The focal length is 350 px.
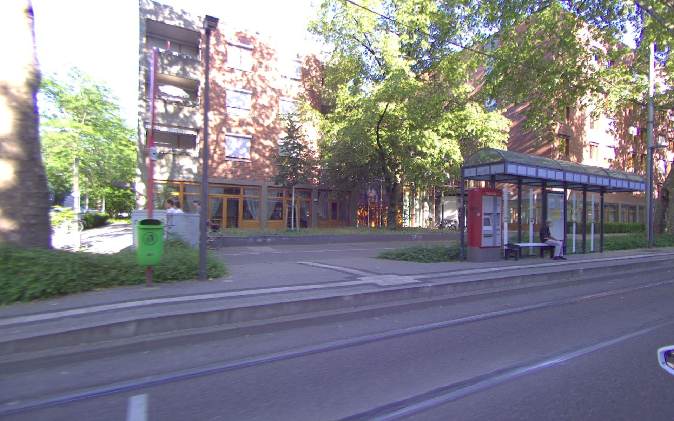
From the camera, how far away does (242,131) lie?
23747 mm

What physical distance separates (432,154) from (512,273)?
48.7 ft

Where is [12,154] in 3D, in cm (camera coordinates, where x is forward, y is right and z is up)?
(527, -498, 86)

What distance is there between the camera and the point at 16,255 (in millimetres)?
5069

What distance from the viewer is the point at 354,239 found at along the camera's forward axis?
16511 millimetres

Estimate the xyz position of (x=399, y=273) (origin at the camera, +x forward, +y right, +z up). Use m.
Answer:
(6.79, 1.18, -1.14)

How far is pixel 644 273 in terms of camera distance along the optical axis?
9.35 metres

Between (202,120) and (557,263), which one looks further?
(557,263)

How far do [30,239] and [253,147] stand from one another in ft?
63.6

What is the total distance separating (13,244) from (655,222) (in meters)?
25.2

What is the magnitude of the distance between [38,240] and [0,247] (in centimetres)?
50

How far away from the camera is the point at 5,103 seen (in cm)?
528

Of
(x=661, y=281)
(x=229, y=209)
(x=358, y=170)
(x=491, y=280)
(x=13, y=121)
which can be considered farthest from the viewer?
(x=229, y=209)

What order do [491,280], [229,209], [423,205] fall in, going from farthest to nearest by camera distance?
[423,205] → [229,209] → [491,280]

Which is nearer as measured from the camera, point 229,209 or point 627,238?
point 627,238

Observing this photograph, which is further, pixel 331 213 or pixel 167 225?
pixel 331 213

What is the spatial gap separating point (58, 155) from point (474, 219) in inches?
1456

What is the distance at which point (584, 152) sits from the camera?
3578cm

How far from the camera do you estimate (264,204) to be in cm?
2458

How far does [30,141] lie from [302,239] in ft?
36.0

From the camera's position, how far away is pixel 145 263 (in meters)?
5.69

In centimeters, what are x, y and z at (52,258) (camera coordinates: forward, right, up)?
(524, -436, -66)

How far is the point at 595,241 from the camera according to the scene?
53.6 ft
